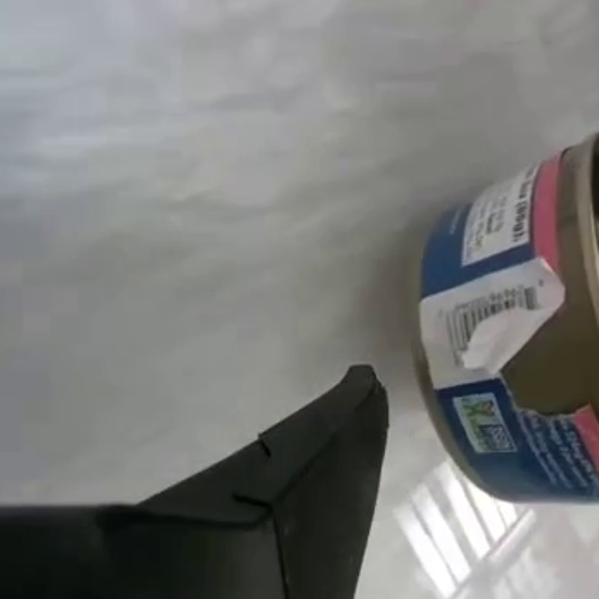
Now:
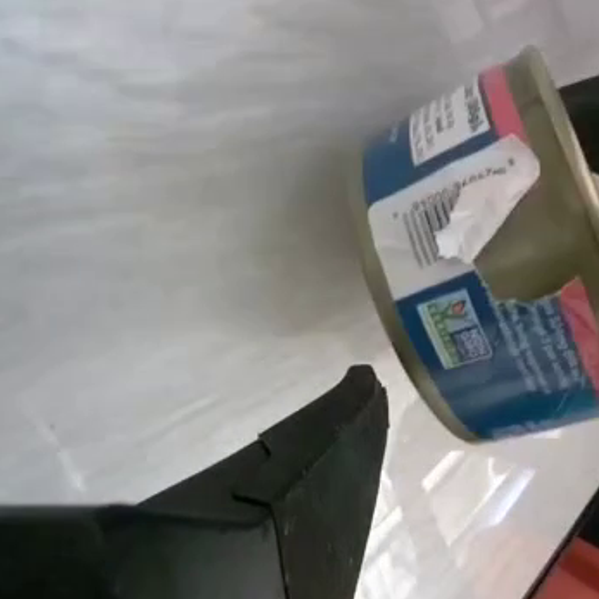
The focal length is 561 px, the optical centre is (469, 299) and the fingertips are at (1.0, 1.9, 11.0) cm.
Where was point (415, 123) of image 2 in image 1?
[473, 215]
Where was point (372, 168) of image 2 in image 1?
[430, 258]
